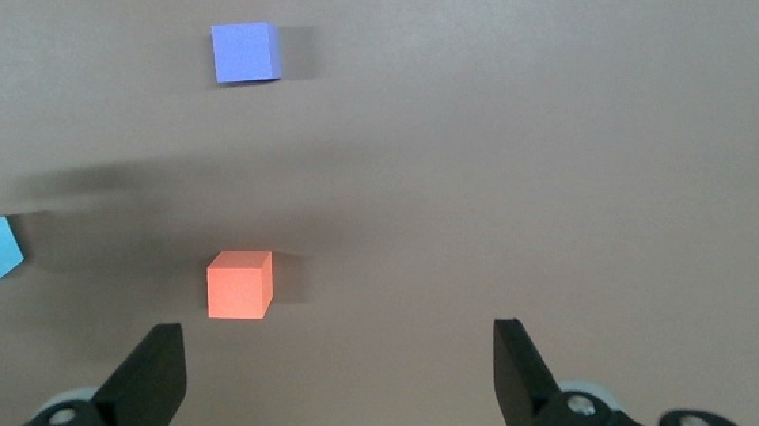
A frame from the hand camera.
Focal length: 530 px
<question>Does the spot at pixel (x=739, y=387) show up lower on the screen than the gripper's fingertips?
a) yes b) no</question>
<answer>a</answer>
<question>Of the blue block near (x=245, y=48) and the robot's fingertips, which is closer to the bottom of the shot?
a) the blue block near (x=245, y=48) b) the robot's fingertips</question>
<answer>b</answer>
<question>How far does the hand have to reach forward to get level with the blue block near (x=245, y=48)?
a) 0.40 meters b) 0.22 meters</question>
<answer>a</answer>
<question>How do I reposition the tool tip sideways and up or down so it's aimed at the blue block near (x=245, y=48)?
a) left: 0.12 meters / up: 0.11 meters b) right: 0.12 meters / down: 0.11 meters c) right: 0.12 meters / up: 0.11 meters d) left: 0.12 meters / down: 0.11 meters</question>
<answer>a</answer>
